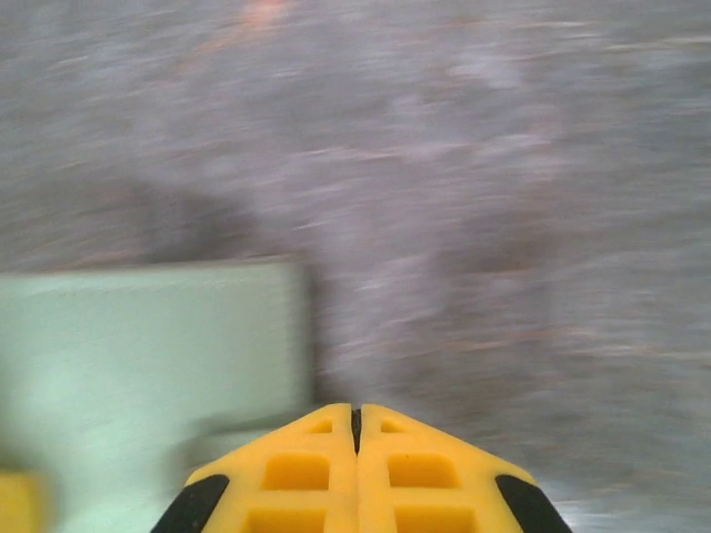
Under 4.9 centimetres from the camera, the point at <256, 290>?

No

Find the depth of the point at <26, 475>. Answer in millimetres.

100 millimetres

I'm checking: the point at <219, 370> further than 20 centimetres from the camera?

No

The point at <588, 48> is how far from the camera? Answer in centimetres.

10.2 centimetres

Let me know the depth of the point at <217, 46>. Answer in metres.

0.129 metres

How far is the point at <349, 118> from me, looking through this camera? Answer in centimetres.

11.8 centimetres

